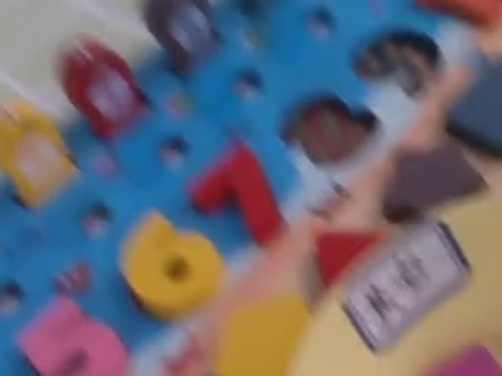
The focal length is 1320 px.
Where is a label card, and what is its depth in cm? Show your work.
Location: (422, 270)
Opposite edges: (354, 327), (454, 243)
Apparent size = sqrt((454 - 354)**2 + (327 - 243)**2) = 131 px
Actual size ~ 3.7 cm
Distance from the camera = focal length * actual size / apparent size = 1320 * 3.7 / 131 = 37.3 cm
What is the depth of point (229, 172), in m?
0.47
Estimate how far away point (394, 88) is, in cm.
49.0
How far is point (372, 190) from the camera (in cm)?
45.4
